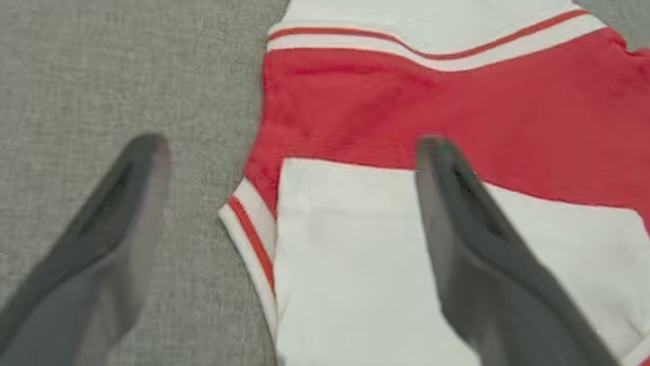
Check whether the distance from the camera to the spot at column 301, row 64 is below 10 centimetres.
No.
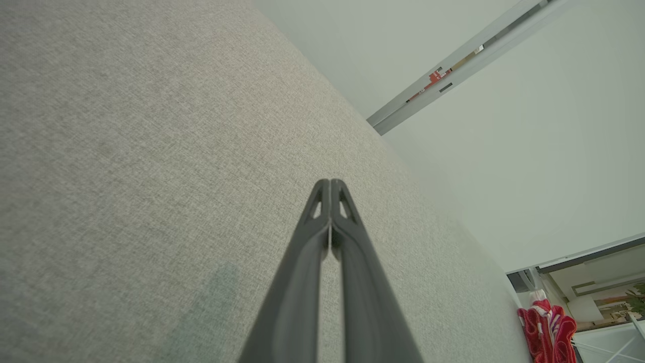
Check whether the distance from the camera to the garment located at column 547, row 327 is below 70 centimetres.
Yes.
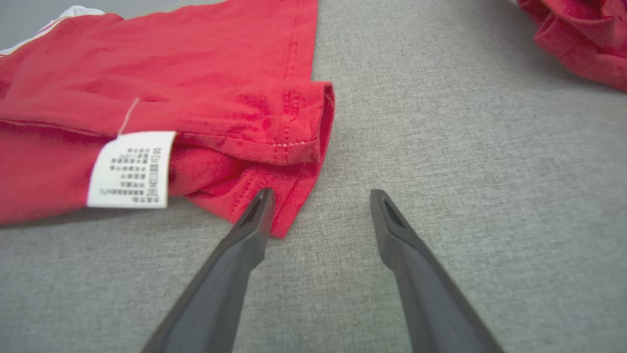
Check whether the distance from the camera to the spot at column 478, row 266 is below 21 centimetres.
Yes.
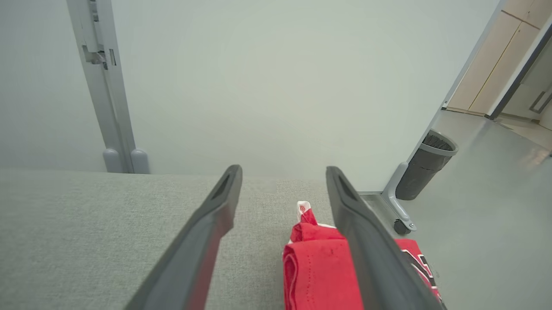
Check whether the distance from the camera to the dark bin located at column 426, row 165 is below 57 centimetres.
No.
